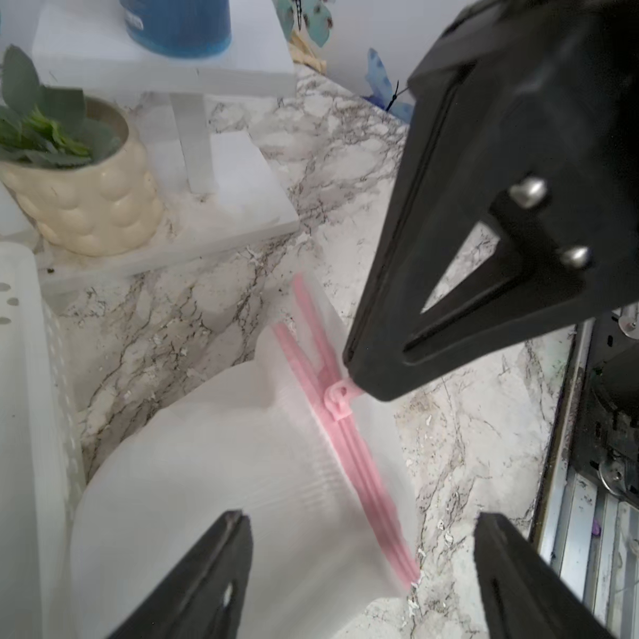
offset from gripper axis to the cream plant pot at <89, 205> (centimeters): left: 20, then up: 4
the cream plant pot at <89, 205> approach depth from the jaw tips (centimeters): 21
